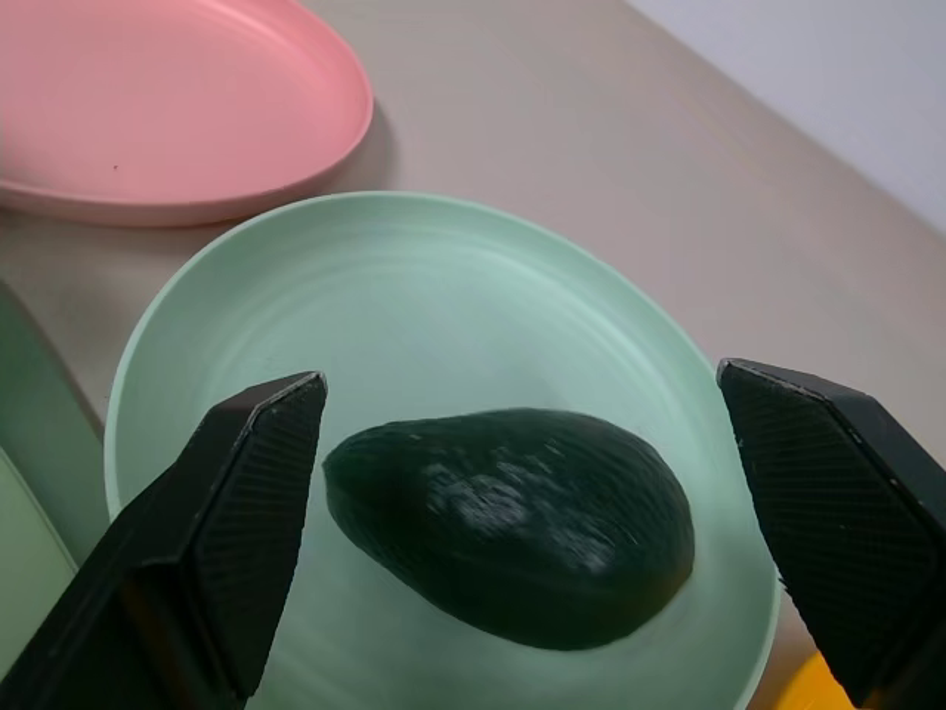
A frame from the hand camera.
approx. length of the dark green avocado near (519, 525) (cm): 8
the dark green avocado near (519, 525) aperture needed (cm): 5
